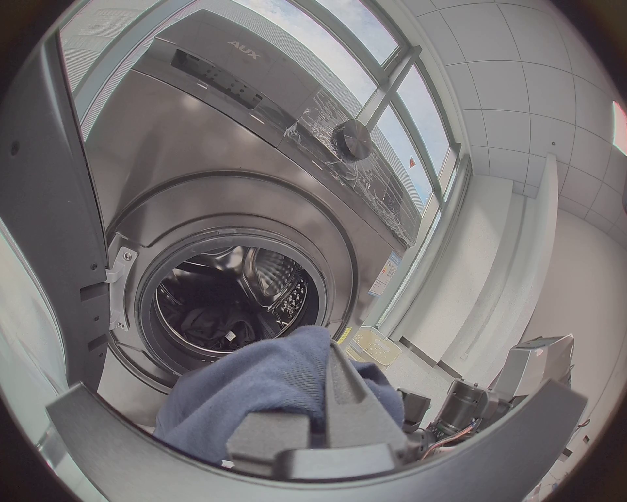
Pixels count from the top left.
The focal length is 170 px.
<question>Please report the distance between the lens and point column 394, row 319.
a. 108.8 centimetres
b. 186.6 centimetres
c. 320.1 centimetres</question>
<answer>b.</answer>
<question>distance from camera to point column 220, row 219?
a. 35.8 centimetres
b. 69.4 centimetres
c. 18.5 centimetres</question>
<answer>c.</answer>
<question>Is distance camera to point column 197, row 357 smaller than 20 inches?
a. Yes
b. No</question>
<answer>a.</answer>
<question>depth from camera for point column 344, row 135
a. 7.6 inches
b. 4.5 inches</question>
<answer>a.</answer>
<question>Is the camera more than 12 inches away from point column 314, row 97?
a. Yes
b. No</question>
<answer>b.</answer>
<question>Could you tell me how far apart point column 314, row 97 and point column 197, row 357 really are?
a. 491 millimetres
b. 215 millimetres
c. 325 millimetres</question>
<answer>a.</answer>
